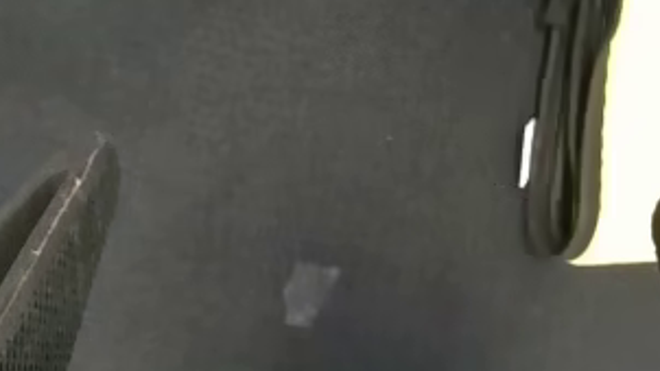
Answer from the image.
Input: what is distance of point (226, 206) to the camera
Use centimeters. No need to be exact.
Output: 26 centimeters
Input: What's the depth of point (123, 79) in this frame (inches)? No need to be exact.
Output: 10 inches
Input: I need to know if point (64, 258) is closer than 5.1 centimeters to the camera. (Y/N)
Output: N
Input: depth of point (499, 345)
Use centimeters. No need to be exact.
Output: 30 centimeters
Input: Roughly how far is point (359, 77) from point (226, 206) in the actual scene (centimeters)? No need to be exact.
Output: 7 centimeters
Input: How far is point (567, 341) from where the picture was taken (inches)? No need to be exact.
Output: 12 inches
